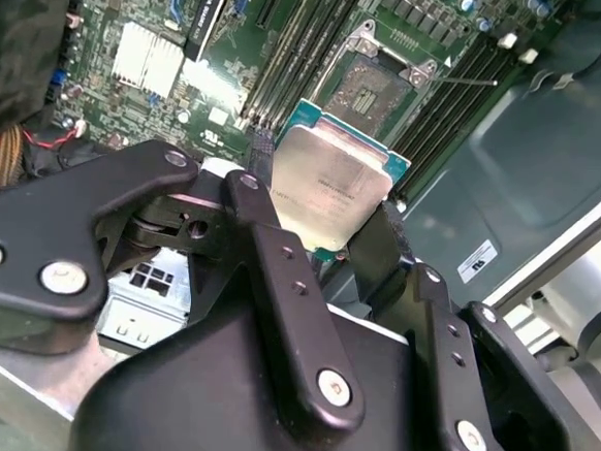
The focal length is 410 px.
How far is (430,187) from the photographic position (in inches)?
14.13

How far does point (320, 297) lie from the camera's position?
7.9 centimetres

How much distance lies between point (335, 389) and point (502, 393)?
5.8cm

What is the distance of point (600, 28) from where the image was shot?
0.259m

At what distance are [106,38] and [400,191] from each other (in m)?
0.264

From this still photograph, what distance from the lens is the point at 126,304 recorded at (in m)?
0.341

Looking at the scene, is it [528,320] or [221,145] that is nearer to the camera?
[221,145]

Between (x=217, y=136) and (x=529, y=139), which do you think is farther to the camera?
(x=217, y=136)

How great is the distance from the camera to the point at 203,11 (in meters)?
0.222

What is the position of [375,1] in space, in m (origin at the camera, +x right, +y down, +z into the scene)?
(0.052, -0.154, 0.279)

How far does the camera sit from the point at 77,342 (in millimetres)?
61

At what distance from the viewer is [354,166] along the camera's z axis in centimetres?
13.9

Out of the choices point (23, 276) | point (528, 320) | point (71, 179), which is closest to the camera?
point (23, 276)

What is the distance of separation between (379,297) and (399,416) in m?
0.059

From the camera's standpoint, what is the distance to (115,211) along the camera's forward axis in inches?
3.13

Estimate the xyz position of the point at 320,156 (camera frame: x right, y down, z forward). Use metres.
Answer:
(0.007, -0.023, 0.137)

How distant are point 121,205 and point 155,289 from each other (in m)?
0.285

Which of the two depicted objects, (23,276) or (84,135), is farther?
(84,135)

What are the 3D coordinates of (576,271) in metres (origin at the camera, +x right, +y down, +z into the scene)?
(0.252, 0.042, 0.379)

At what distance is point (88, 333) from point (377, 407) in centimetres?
4.9

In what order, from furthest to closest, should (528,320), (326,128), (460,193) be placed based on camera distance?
(528,320) → (460,193) → (326,128)

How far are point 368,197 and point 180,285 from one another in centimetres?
26.1

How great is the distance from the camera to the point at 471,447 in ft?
0.216
